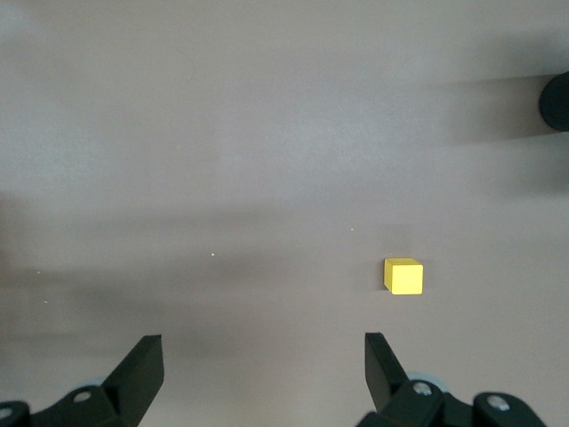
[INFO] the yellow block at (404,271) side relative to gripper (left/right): right
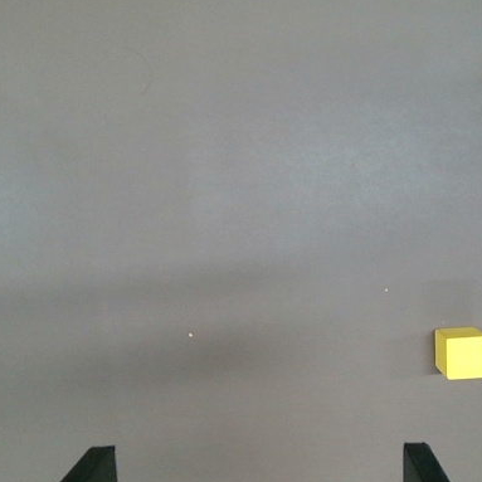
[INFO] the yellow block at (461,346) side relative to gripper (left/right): right
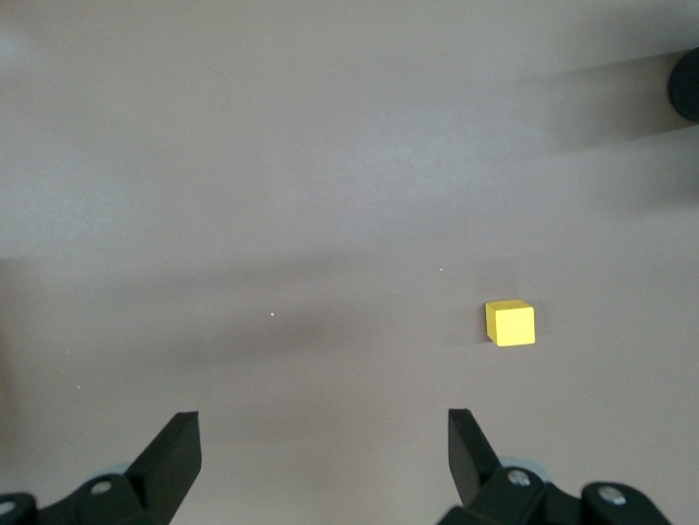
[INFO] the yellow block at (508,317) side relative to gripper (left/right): right
